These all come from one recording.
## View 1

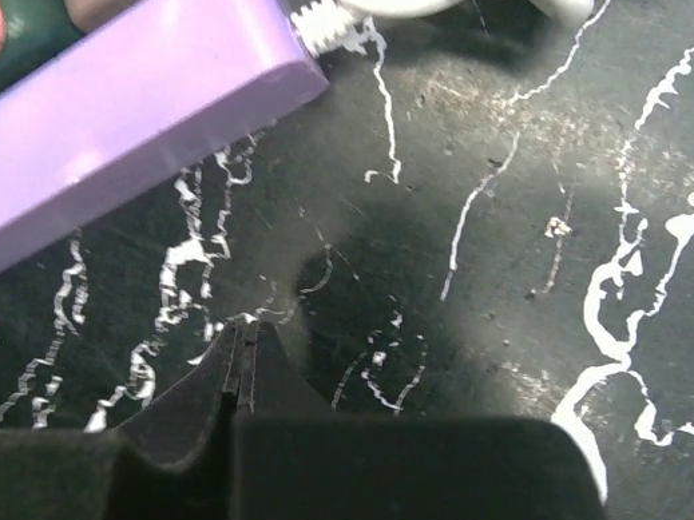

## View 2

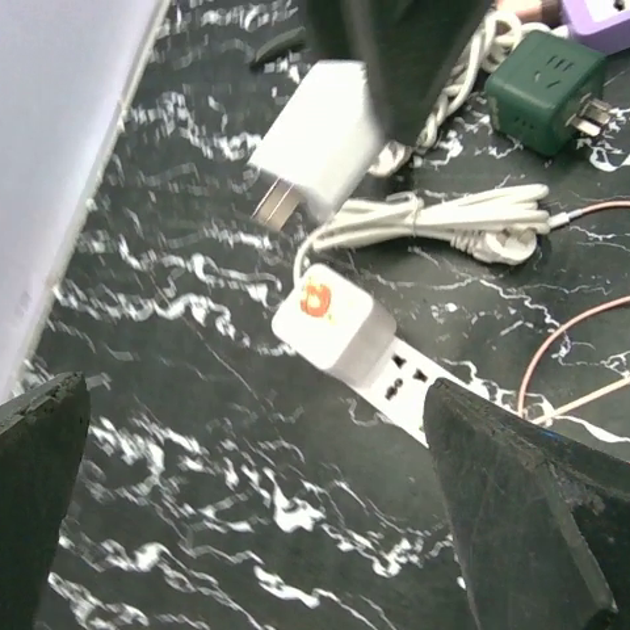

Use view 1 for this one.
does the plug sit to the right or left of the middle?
Left.
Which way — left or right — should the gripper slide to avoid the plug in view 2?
Left.
